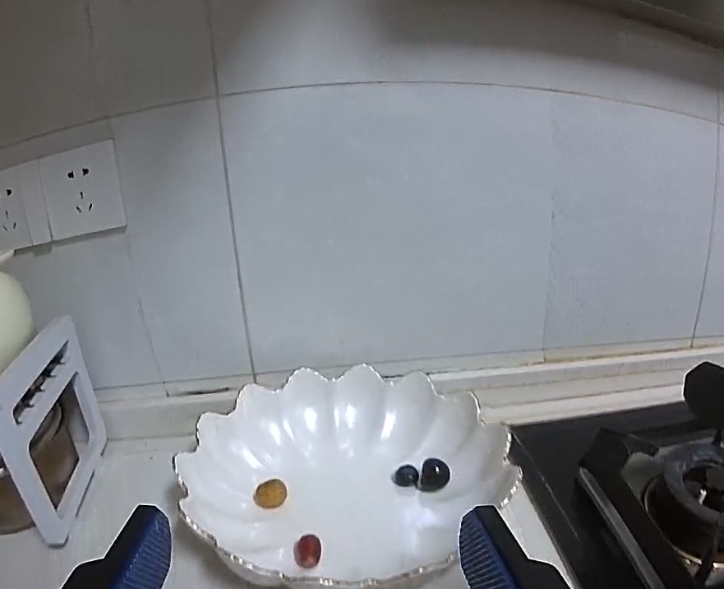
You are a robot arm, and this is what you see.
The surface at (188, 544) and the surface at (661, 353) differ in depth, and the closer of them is the surface at (188, 544).
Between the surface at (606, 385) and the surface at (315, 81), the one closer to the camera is the surface at (315, 81).
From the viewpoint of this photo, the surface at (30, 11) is 14.7 inches away.
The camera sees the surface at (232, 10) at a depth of 16.3 inches.
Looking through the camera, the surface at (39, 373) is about 14.8 inches away.
